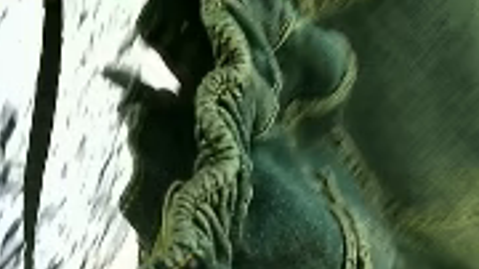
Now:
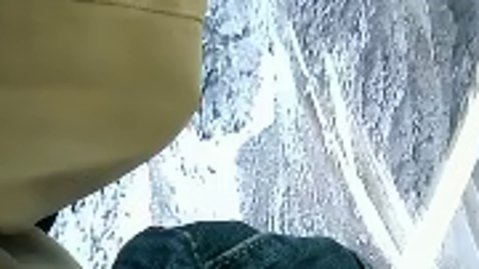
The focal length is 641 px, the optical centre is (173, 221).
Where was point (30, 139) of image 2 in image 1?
out of view
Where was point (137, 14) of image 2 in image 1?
out of view
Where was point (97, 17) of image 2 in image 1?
out of view
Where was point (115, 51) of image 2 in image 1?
out of view
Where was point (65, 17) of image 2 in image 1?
out of view
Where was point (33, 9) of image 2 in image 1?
out of view
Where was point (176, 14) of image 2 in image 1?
out of view
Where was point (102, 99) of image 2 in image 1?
out of view
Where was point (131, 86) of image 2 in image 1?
out of view
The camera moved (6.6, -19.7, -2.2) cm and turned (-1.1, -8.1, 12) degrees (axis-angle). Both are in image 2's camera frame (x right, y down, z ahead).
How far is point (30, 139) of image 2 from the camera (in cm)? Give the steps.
In image 1: out of view, so can't triangulate
Depth: about 21.1 cm
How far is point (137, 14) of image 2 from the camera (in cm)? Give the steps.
In image 1: out of view, so can't triangulate
Depth: about 22.1 cm
